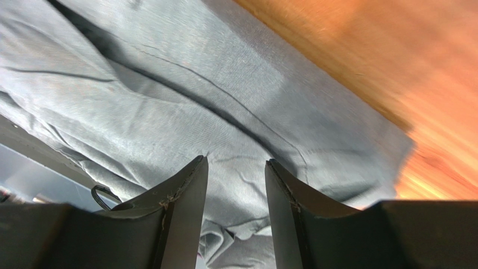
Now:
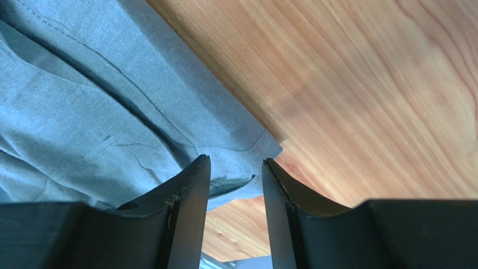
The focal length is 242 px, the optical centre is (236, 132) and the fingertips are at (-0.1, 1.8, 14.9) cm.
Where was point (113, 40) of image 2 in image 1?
[202, 50]
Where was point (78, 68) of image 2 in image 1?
[174, 88]
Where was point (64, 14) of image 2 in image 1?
[157, 38]
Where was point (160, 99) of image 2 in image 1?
[256, 104]
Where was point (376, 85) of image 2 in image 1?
out of view
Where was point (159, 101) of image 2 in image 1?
[256, 107]
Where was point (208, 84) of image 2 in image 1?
[311, 75]
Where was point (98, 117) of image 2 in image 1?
[197, 134]
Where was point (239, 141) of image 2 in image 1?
[357, 139]
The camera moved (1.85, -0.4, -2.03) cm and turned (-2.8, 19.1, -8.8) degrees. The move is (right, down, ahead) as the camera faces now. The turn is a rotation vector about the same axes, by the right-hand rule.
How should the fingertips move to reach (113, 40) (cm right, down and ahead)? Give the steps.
Match in image 1: (202, 50)
Lens distortion: small
With the camera's turn undone = (202, 50) rotated by (2.8, -19.1, 8.8) degrees = (127, 16)
Shift in y = 16 - 40 = -24 px
Pixels from centre = 16 - 132 = -116 px
Depth = (focal length * move down - pixels from centre * move ahead) / shift = (242 * (-0.4) - (-116) * (-2.03)) / (-24) = (-96.8 - 235.48) / (-24) = -332.28 / (-24) = 13.8 cm
Right of the camera = (x - centre x) * depth / focal length = (113 - 236) * 13.8 / 242 = -7.0 cm
Down from the camera = (y - centre y) * depth / focal length = (40 - 132) * 13.8 / 242 = -5.2 cm
Offset = (right, down, depth) - fingertips = (-7.0, -5.2, 13.8) - (-0.1, 1.8, 14.9) = (-6.9, -7.0, -1.1) cm
Would the fingertips close on that exact spot? no
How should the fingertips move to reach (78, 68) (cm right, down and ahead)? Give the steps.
Match in image 1: (174, 88)
Lens distortion: small, but the shift is too small to rely on once the turn is undone
Depth by eye ≈ 16.7 cm
Right of the camera = (x - centre x) * depth / focal length = (78 - 236) * 16.7 / 242 = -10.9 cm
Down from the camera = (y - centre y) * depth / focal length = (68 - 132) * 16.7 / 242 = -4.4 cm
Offset = (right, down, depth) - fingertips = (-10.9, -4.4, 16.7) - (-0.1, 1.8, 14.9) = (-10.8, -6.2, 1.8) cm
Would the fingertips close on that exact spot? no
